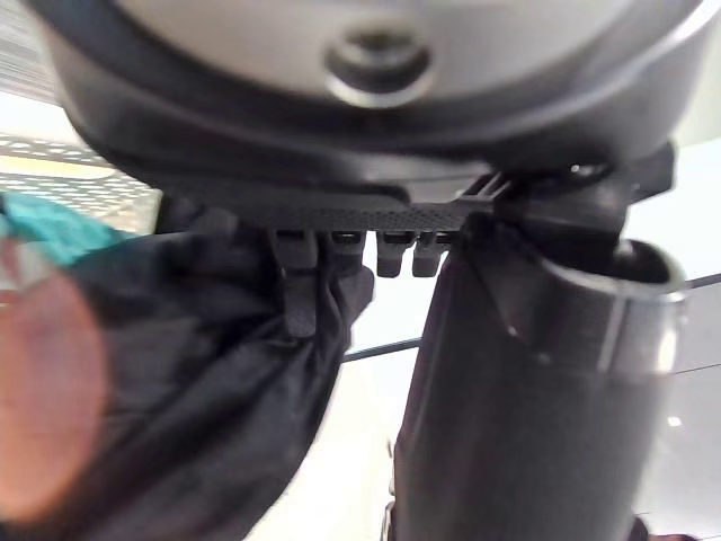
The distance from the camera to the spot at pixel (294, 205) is seven centimetres.
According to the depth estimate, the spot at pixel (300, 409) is ten centimetres from the camera.
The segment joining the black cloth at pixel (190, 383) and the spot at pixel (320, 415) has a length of four centimetres.
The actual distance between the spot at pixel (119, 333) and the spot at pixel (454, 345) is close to nine centimetres.
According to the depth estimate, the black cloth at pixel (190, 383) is nine centimetres from the camera.
